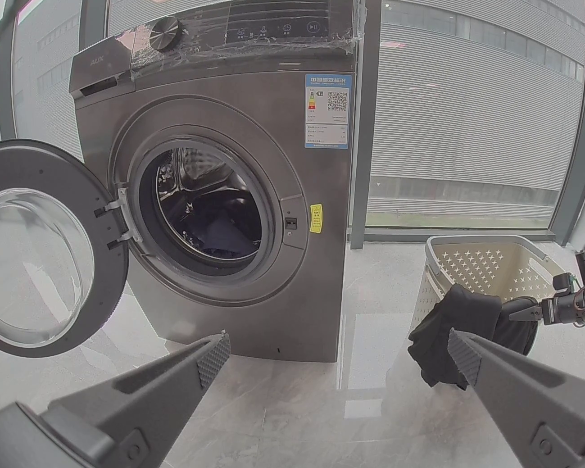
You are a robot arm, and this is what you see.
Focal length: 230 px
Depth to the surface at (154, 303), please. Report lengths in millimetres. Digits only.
624
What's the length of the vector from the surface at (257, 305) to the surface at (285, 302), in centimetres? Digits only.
6.9
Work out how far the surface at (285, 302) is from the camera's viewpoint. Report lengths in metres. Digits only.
0.520
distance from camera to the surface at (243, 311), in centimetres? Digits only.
55.9
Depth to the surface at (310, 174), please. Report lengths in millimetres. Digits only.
366
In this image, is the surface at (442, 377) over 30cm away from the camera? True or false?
True.
